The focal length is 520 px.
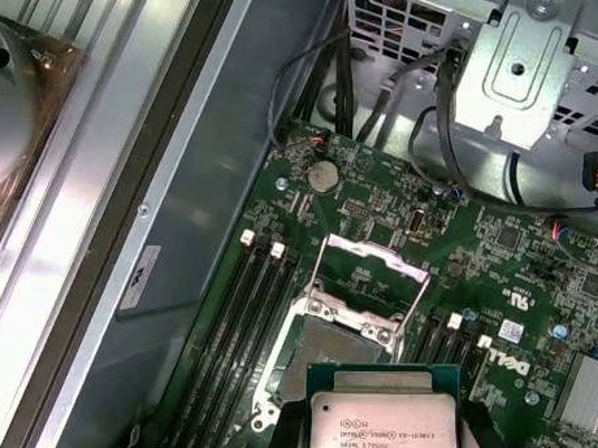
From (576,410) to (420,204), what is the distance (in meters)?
0.153

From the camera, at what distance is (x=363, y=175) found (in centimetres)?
33.1

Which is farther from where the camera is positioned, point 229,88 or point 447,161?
point 447,161

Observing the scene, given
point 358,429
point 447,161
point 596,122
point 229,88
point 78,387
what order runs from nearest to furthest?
point 358,429 < point 78,387 < point 229,88 < point 447,161 < point 596,122

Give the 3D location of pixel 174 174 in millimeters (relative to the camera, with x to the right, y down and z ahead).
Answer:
(-46, -18, 193)

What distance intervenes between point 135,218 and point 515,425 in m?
0.258

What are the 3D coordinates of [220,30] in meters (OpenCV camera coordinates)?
(-0.029, -0.072, 0.192)

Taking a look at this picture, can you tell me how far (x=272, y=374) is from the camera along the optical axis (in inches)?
12.84

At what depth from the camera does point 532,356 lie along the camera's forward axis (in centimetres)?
31.0

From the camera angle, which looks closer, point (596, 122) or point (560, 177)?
point (596, 122)

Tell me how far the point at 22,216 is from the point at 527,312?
0.353m

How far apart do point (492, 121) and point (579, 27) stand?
0.064m

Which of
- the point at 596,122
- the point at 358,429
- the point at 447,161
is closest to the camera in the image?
the point at 358,429

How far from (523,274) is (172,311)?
0.212 meters

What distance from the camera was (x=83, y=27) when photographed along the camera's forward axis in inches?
15.26

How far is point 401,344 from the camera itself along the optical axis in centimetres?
31.8

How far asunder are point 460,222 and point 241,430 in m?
0.191

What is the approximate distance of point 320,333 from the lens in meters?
0.323

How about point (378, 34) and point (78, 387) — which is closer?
point (78, 387)

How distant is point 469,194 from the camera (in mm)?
304

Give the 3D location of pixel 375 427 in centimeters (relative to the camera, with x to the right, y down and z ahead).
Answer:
(2.1, 5.7, 14.3)

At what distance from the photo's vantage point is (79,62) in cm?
38.0

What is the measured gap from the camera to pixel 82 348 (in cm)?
18.9
